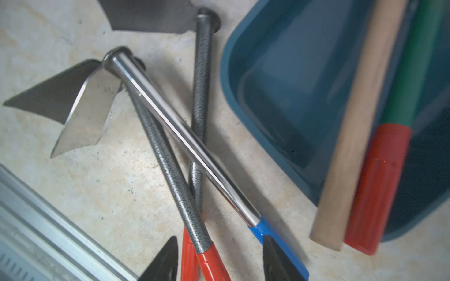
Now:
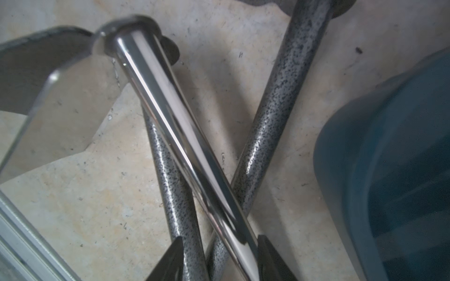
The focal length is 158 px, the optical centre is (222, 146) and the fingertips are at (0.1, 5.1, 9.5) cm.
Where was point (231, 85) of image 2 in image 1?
[179, 77]
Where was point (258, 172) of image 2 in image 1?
[202, 123]
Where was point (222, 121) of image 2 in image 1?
[180, 99]
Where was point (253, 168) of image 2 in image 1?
[200, 122]
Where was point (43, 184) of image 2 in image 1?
[69, 177]
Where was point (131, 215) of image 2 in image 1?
[135, 181]
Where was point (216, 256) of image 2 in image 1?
[193, 179]
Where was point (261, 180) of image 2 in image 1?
[206, 126]
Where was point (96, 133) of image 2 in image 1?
[103, 129]
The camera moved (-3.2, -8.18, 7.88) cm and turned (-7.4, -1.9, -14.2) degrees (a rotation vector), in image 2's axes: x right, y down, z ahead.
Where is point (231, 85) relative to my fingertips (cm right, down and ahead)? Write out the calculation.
Match in image 1: (179, 77)
Lens distortion: small, but non-square pixels can throw off triangulation
Estimated depth ≈ 12.7 cm
Right of the camera ≈ 0.8 cm
Down from the camera ≈ -4.7 cm
From the fingertips = (right, down, depth) - fingertips = (0.8, -4.7, 12.7) - (0.1, 5.1, 9.5) = (0.7, -9.8, 3.2) cm
Between the fingers? no
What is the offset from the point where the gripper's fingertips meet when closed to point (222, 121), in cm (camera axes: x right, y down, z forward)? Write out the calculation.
Match in image 1: (180, 99)
Lens distortion: small
With the camera's turn undone = (180, 99) rotated by (7.4, 1.9, 14.2) degrees = (199, 68)
Parallax in y = 68 - 121 = -53 px
Pixels from centre = 68 - 146 = -78 px
Depth = (focal length * move down - pixels from centre * move ahead) / parallax = (158 * (-8.18) - (-78) * 7.88) / (-53) = (-1292.44 - (-614.64)) / (-53) = -677.8 / (-53) = 12.8 cm
Right of the camera = (x - centre x) * depth / focal length = (222 - 222) * 12.8 / 158 = 0.0 cm
Down from the camera = (y - centre y) * depth / focal length = (121 - 146) * 12.8 / 158 = -2.0 cm
From the fingertips = (right, down, depth) - fingertips = (0.0, -2.0, 12.8) - (0.1, 5.1, 9.5) = (-0.1, -7.1, 3.3) cm
Between the fingers? no
